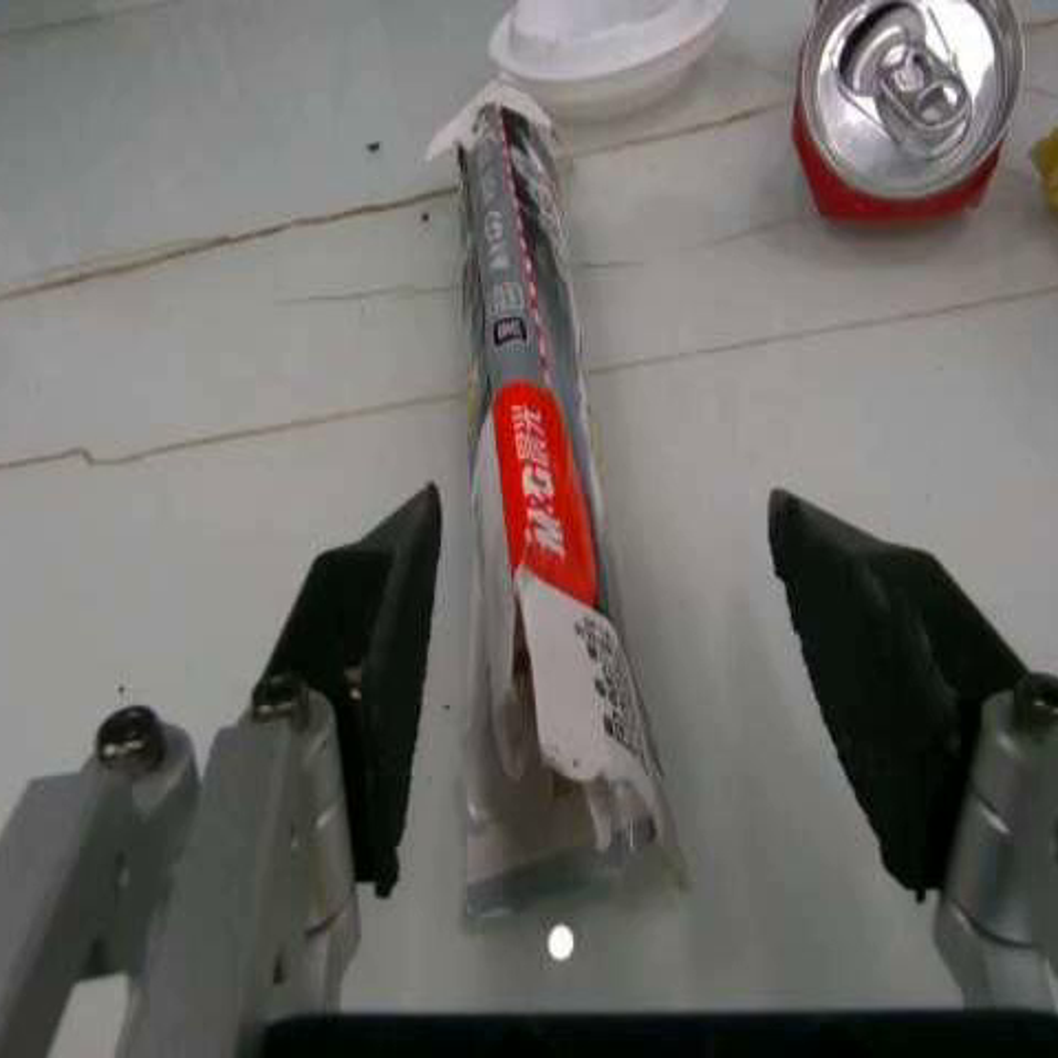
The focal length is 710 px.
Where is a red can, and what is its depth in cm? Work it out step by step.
Location: (907, 100)
Edges: (794, 111), (1012, 111)
Span in the image = 1012 − 794 = 218 px
True span ≈ 5.5 cm
Depth = focal length × true span / span in the image = 710 × 5.5 / 218 = 17.9 cm
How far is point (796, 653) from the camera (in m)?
0.135
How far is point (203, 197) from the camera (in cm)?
30.1
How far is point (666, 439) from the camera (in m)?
0.173
